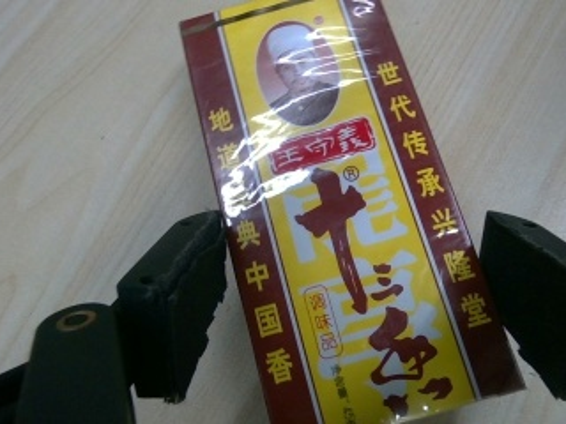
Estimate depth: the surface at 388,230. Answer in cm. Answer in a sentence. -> Relative to the camera, the surface at 388,230 sits at a depth of 9.5 centimeters.
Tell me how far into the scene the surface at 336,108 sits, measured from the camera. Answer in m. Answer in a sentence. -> The distance between the lens and the surface at 336,108 is 0.104 meters.
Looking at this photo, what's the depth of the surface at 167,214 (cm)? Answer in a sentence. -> Along the camera's viewing axis, the surface at 167,214 is 13.0 centimeters out.
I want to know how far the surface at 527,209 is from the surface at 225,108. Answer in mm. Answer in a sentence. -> The actual distance between the surface at 527,209 and the surface at 225,108 is close to 96 millimeters.
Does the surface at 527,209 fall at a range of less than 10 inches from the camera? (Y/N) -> Y.
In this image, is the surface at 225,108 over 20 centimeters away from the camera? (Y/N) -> N.
